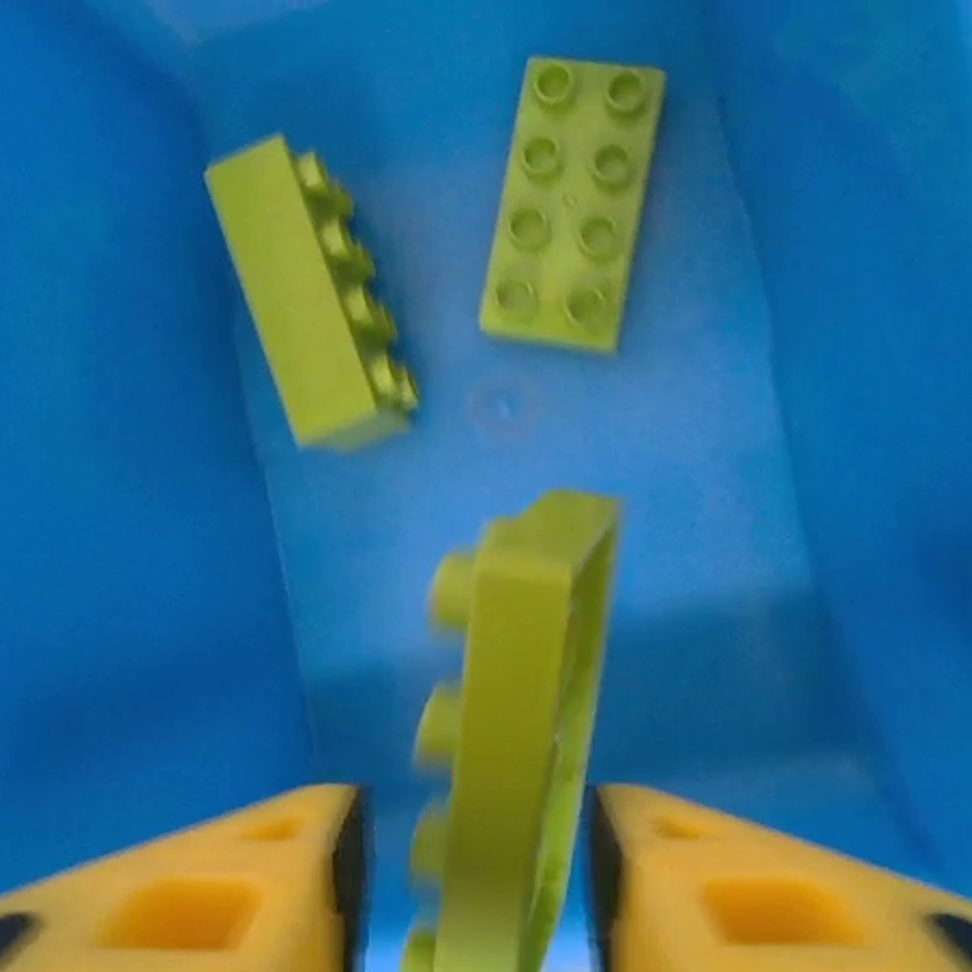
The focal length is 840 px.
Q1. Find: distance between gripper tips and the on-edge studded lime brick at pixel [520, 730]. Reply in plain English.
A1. The on-edge studded lime brick at pixel [520, 730] is located 0.9 inches from the end effector's fingertips.

